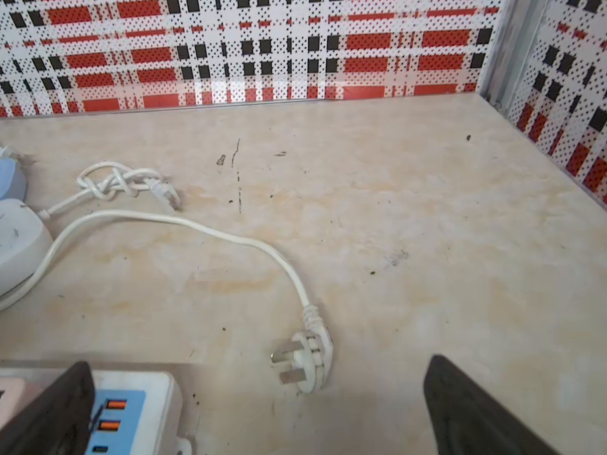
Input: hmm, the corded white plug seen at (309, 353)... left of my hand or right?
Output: Hmm, right.
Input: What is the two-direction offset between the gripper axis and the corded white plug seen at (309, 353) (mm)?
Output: You'd move 35 millimetres right and 88 millimetres down.
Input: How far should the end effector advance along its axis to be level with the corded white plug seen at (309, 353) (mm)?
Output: Around 79 millimetres forward.
